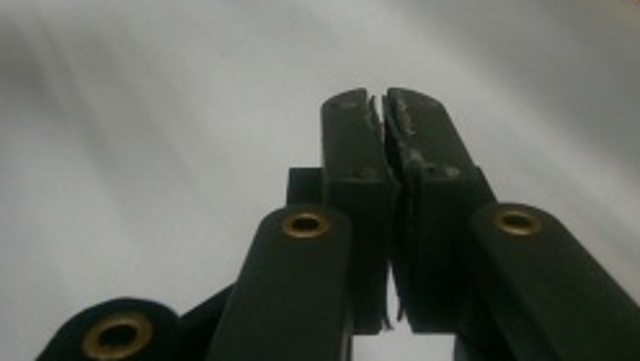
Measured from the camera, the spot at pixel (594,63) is 20 cm away.
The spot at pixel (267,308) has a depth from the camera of 6 cm.
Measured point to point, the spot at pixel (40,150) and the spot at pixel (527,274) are 22 cm apart.
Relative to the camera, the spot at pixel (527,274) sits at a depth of 6 cm.
